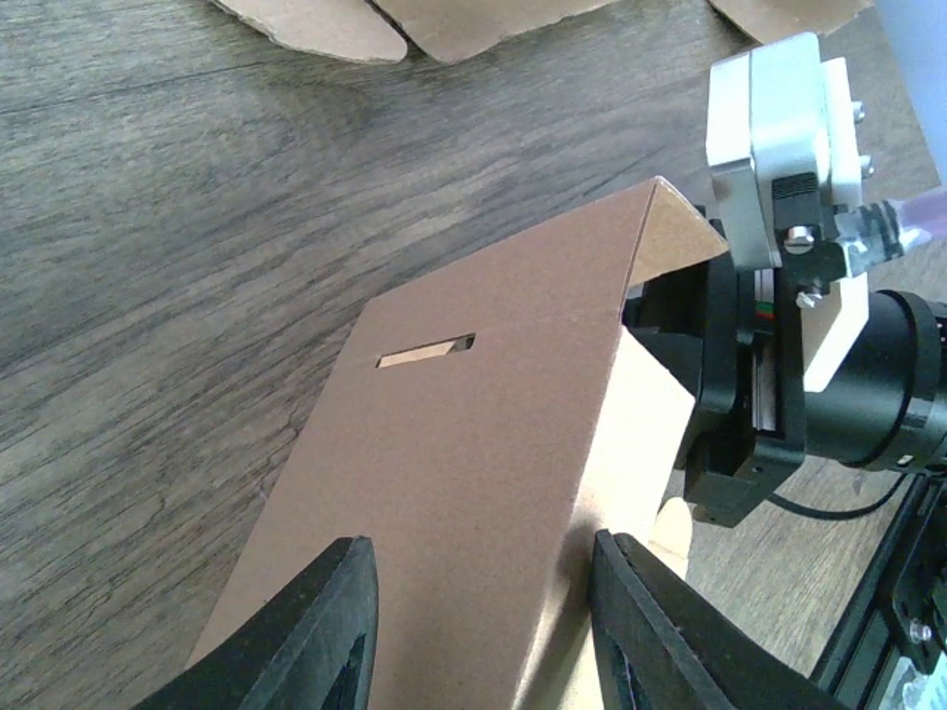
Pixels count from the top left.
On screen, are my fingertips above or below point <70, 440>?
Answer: below
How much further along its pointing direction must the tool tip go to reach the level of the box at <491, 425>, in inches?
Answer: roughly 1.2 inches
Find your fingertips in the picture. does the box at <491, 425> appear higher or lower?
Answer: higher
